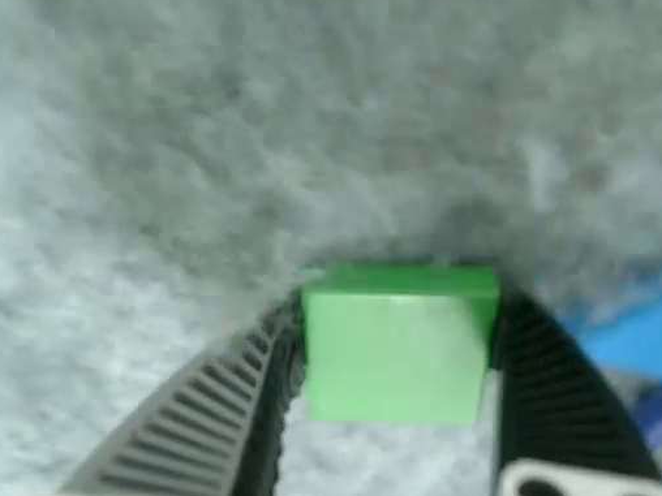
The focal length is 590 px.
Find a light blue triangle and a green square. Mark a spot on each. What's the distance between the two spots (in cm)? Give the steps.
Light blue triangle: pixel (652, 340), depth ~ 11.3 cm
Green square: pixel (398, 333), depth ~ 10.5 cm
Offset across the image ~ 4.9 cm
Depth offset = 11.3 - 10.5 = 0.8 cm
Total distance = sqrt(offset across the image**2 + depth offset**2) = sqrt(4.9**2 + 0.8**2) = 5.0 cm
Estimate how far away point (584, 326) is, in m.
0.115
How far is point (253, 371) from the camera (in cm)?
9.7
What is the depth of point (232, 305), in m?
0.106
